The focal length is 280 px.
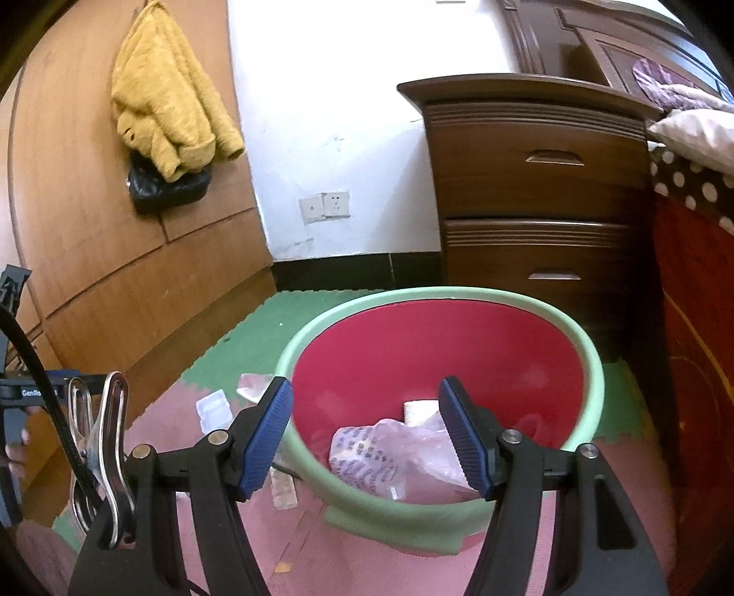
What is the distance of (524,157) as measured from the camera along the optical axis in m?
0.329

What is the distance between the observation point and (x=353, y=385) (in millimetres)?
300

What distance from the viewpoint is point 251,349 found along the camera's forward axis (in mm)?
738

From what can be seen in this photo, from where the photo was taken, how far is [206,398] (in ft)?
1.721

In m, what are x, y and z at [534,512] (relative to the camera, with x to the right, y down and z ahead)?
(0.038, 0.047, 0.043)

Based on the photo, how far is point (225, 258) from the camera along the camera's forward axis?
0.806m

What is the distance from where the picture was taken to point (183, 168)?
461mm

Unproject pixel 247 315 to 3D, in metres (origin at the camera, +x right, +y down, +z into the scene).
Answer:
(-0.427, 0.027, 0.945)

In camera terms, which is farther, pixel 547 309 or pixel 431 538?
pixel 547 309

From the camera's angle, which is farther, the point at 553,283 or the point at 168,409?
the point at 168,409

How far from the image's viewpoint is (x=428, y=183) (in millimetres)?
738

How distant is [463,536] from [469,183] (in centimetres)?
42.6

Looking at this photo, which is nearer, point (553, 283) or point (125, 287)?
point (553, 283)

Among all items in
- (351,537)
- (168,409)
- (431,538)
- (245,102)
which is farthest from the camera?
(245,102)

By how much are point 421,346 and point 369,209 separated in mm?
623

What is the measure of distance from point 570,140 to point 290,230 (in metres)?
0.894

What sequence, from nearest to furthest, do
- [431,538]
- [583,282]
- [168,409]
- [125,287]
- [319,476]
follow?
1. [431,538]
2. [319,476]
3. [583,282]
4. [125,287]
5. [168,409]

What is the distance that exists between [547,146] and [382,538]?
0.486 metres

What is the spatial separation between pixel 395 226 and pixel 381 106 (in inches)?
14.84

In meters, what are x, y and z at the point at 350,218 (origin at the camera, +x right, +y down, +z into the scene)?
(-0.055, -0.283, 0.869)

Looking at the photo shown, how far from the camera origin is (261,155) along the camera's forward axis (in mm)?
848

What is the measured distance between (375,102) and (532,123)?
531mm

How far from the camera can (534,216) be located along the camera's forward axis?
37.2cm
